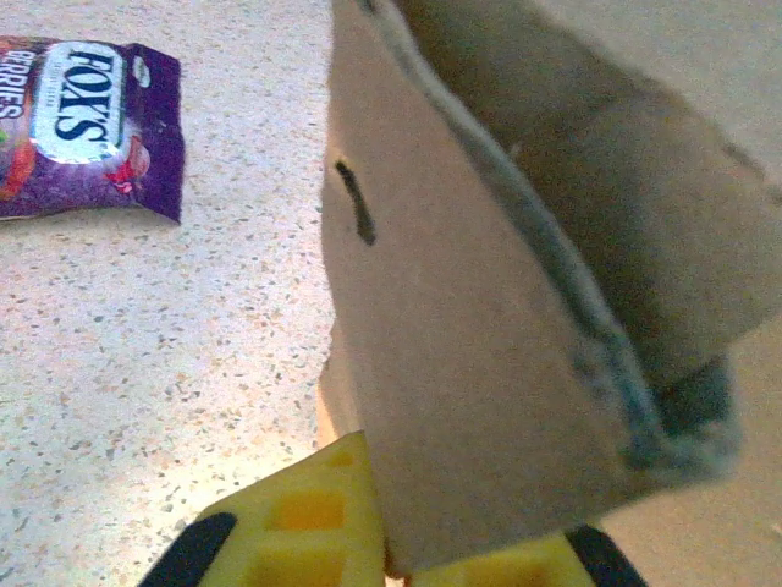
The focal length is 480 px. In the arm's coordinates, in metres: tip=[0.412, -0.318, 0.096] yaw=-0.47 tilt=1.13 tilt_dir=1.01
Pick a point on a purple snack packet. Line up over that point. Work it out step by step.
Purple snack packet: pixel (91, 131)
Going straight down, the gripper lands at: (355, 541)
Gap right in the picture ≈ -0.129 m
Gap up in the picture ≈ 0.153 m
Picture right, in the arm's axes = (cos(yaw), sin(yaw)) = (cos(-0.47), sin(-0.47)) = (0.892, -0.453)
Picture up, in the arm's axes = (-sin(yaw), cos(yaw)) = (0.453, 0.892)
Move = gap right · picture right + gap up · picture up = -0.129 · (0.892, -0.453) + 0.153 · (0.453, 0.892) = (-0.046, 0.195) m
Target = tip + move = (0.412, -0.318) + (-0.046, 0.195) = (0.366, -0.123) m
Length of the move = √((-0.046)² + 0.195²) = 0.200 m
Already lined up (within 0.02 m)? 0.200 ≥ 0.02, so no
